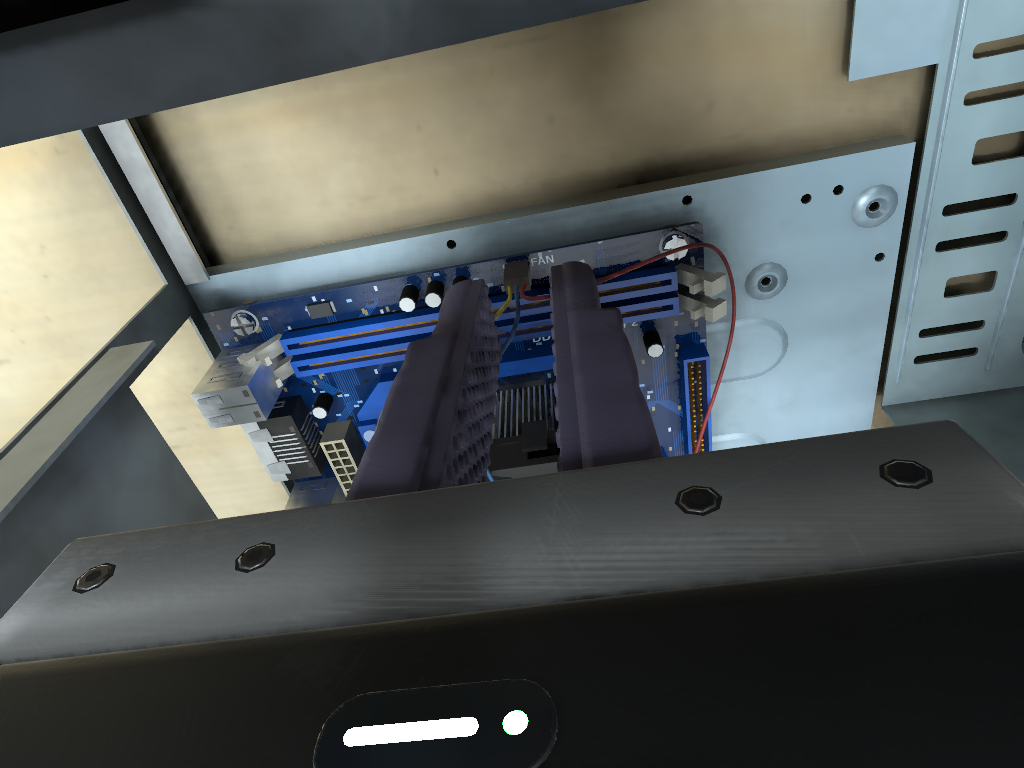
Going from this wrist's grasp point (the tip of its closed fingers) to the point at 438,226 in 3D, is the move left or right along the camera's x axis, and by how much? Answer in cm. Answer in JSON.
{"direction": "left", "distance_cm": 2.9}

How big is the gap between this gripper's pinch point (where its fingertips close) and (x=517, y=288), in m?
0.020

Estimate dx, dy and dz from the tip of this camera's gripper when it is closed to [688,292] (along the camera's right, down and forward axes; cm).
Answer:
(5.6, -1.0, 3.2)

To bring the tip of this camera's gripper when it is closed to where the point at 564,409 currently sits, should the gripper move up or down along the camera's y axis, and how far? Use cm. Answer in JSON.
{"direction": "down", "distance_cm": 2.6}

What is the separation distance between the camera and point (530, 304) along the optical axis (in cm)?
21.9

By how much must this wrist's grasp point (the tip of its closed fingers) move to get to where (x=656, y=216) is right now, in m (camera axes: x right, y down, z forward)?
(0.044, -0.035, 0.029)

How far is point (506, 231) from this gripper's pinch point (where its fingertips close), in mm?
45

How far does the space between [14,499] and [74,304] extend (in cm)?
14.2

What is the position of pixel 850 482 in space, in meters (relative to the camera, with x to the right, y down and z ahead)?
(0.035, 0.010, 0.066)

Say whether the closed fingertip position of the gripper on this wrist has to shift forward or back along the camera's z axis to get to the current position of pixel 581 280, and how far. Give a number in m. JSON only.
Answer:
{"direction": "back", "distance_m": 0.023}

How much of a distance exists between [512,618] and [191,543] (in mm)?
45

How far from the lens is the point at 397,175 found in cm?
21.9

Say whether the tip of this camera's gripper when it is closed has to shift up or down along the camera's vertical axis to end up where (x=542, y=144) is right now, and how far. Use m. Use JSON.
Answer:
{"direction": "up", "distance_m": 0.058}

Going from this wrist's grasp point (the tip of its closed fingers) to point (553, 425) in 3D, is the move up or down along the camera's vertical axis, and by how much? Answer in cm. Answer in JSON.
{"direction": "down", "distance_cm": 3.5}

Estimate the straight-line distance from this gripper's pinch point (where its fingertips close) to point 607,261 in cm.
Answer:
4.6

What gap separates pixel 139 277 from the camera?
0.797 feet

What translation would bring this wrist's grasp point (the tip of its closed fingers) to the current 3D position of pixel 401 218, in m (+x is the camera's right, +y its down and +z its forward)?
(-0.043, -0.038, 0.043)

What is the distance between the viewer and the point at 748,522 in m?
0.064

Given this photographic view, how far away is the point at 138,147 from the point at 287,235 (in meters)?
0.052

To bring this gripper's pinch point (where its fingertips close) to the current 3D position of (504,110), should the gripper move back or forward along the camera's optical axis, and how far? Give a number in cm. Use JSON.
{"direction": "forward", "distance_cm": 2.2}
